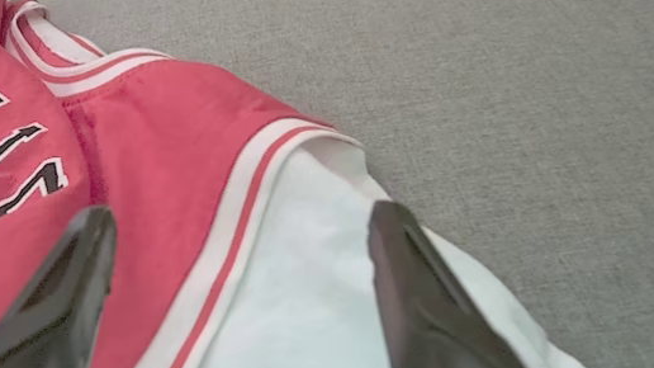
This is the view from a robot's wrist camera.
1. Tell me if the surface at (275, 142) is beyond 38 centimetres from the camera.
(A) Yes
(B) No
(B) No
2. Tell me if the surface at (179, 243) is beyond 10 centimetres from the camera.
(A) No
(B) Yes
(B) Yes
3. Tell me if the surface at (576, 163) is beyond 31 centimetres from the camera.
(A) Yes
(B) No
(B) No
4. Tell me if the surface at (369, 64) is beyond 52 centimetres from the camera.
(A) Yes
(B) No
(B) No
